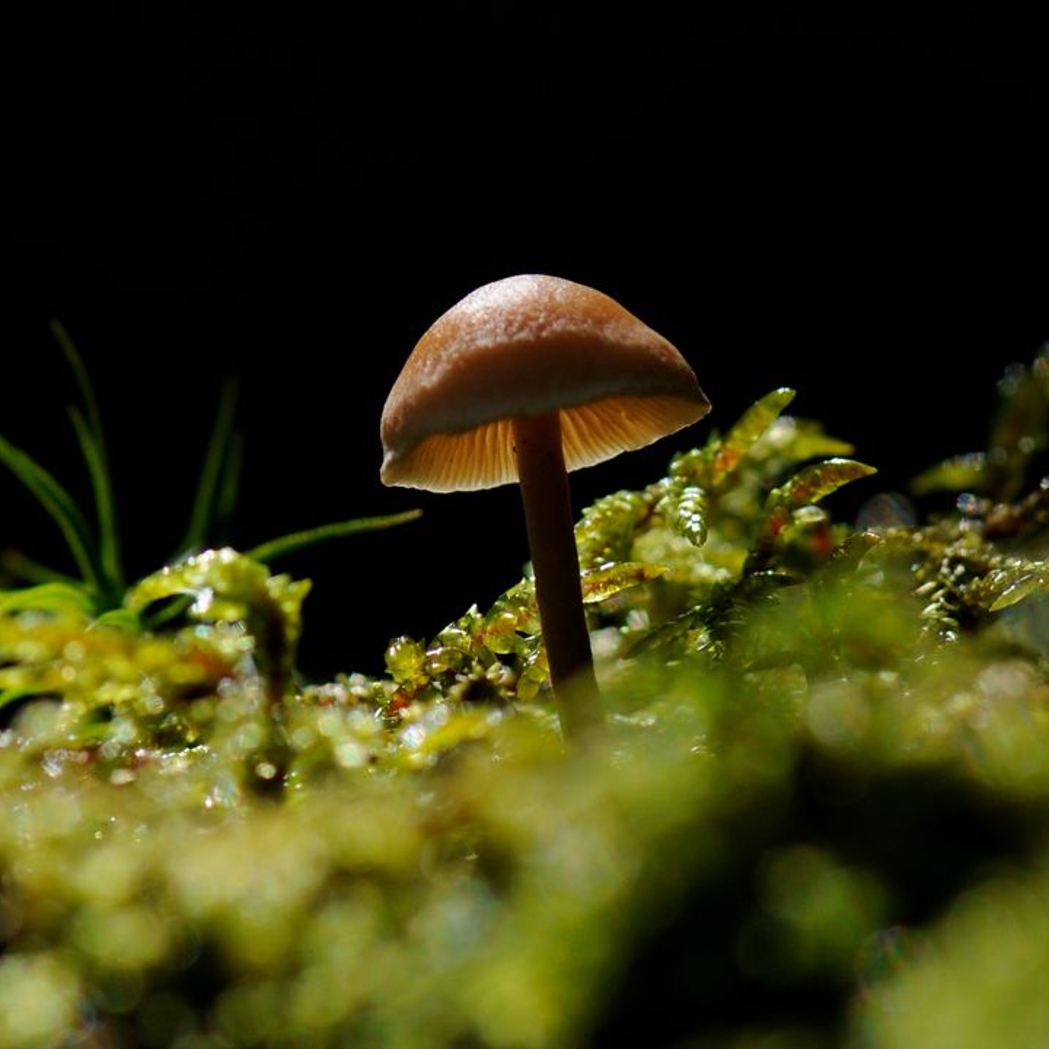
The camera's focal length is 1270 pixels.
<question>Is the mushroom at column 535, row 429 in excess of 0.041 m from the lens? Write 1 for yes and 0 for no.</question>
<answer>1</answer>
<question>How far is the mushroom stem at column 557, row 568 from where the picture was taken (meters)? No need to be exact.</question>
<answer>0.06</answer>
<question>How far is the spot at column 271, row 755 from where the picture was taken (meters)? No need to be exact.</question>
<answer>0.05</answer>
<question>How far apart, point to point, are the spot at column 841, row 902 and the mushroom at column 535, row 429 (meters)? No need to be exact.</question>
<answer>0.04</answer>
<question>How far away from the viewer does the spot at column 941, row 781 sit (meters)? No need to be exact.</question>
<answer>0.04</answer>
